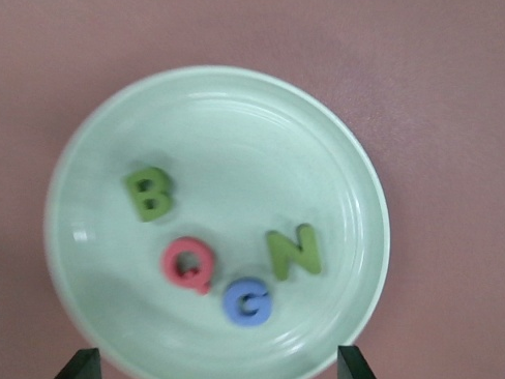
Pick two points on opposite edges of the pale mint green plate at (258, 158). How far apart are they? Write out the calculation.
Actual size ≈ 19.7 cm
Edges: (46, 233), (388, 233)
Size in pixels = 388 - 46 = 342 px
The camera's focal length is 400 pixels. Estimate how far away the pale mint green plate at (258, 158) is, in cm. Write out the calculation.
Depth = focal length * actual size / size in pixels = 400 * 19.7 / 342 = 23.0 cm
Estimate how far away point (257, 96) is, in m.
0.22
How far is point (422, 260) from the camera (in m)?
0.25
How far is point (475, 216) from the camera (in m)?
0.24
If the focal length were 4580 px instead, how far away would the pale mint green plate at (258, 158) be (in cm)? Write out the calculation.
Depth = focal length * actual size / size in pixels = 4580 * 19.7 / 342 = 263.8 cm
